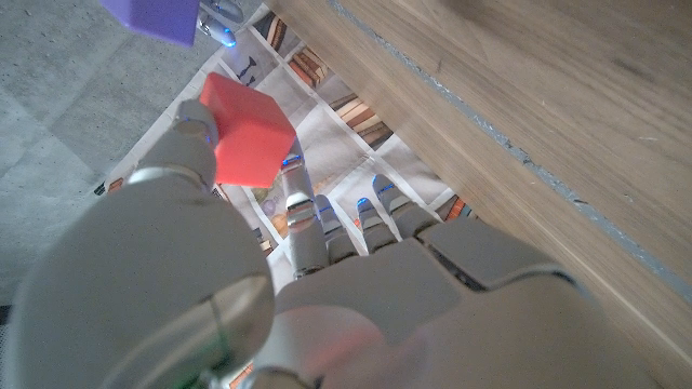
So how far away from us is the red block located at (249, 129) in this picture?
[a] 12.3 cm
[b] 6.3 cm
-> [a] 12.3 cm
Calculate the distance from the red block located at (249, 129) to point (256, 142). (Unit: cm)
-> 0.8 cm
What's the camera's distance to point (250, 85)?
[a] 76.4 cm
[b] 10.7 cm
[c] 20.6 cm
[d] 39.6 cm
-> [a] 76.4 cm
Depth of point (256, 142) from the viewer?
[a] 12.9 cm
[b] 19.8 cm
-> [a] 12.9 cm
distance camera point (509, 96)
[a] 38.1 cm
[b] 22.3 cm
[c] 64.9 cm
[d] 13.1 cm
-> [b] 22.3 cm
